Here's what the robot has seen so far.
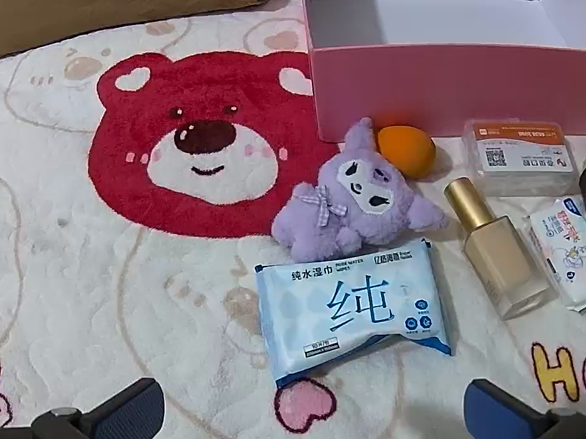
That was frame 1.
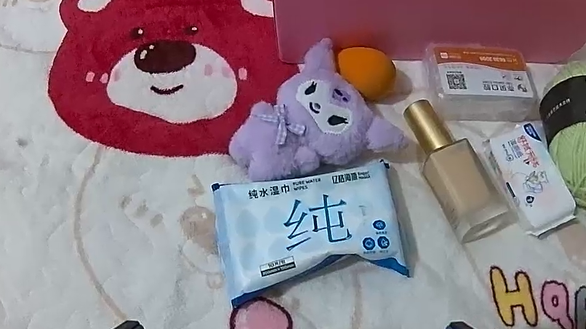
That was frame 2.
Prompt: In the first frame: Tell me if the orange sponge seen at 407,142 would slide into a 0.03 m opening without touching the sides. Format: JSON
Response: {"result": false}

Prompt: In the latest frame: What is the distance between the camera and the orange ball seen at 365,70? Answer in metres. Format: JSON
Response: {"result_m": 0.335}

